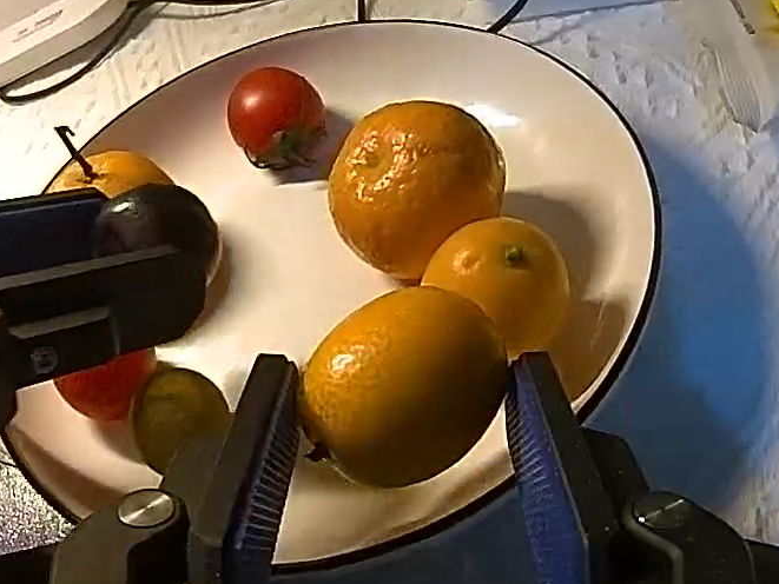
<question>If this image were shown on a transparent display and viewed from its back, is the smaller orange fruit near <495, 277> to the right or left of the red tomato near <276, 108>?</question>
<answer>left</answer>
<question>Pulled directly away from the camera, would the red tomato near <276, 108> lead the way ahead of the smaller orange fruit near <495, 277>?</question>
<answer>yes</answer>
<question>Would moving the gripper rightward in the image take it from the mandarin near <413, 186> toward the red tomato near <276, 108>?</question>
<answer>no</answer>
<question>In top-left-origin pixel coordinates, would checking whether the y of the smaller orange fruit near <495, 277> is below the y of the red tomato near <276, 108> numerically return true?</question>
<answer>no</answer>
